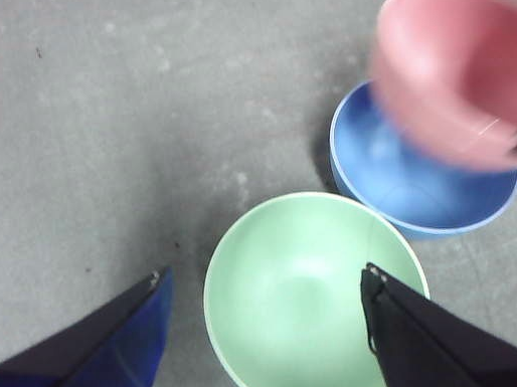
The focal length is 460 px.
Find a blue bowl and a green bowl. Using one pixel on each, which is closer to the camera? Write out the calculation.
Blue bowl: at (432, 199), depth ≈ 40.8 cm
Green bowl: at (284, 315), depth ≈ 35.7 cm
Depths: 35.7 < 40.8
Answer: green bowl
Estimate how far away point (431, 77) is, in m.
0.372
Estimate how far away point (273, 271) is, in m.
0.370
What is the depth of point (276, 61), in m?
0.498
